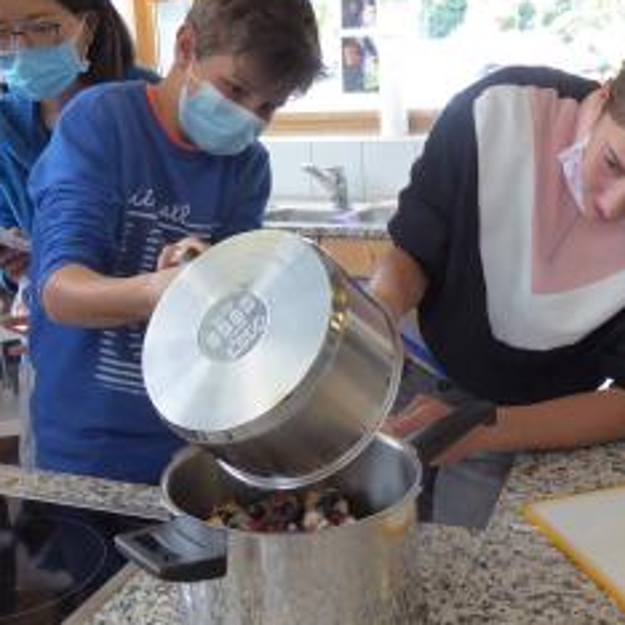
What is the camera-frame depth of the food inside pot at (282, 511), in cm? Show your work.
Opposite edges: (207, 518), (358, 512)
Actual span across the view: about 10.2 cm
Span in the image = sqrt((358 - 207)^2 + (518 - 512)^2) = 151 px
Focal length: about 960 px
Distance from the camera = focal length * actual span / span in the image = 960 * 10.2 / 151 = 64.8 cm
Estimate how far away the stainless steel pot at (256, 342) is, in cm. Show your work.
Opposite edges: (180, 268), (371, 441)
Actual span across the view: about 14.8 cm
Span in the image = sqrt((371 - 180)^2 + (441 - 268)^2) = 258 px
Distance from the camera = focal length * actual span / span in the image = 960 * 14.8 / 258 = 55.1 cm
